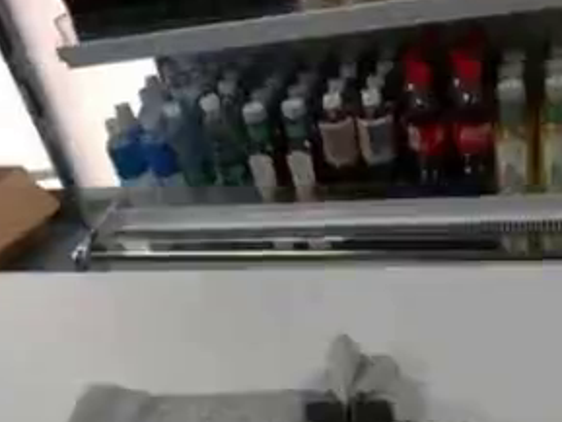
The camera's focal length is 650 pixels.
Point x=279, y=14 sits 102 centimeters from the camera.
distance from point x=8, y=247 to point x=424, y=331 is roughly 198 centimeters
In the depth comparison of point x=162, y=224 and point x=399, y=181, the closer one is point x=399, y=181.
Point x=8, y=247 appears at a camera distance of 202 centimeters.
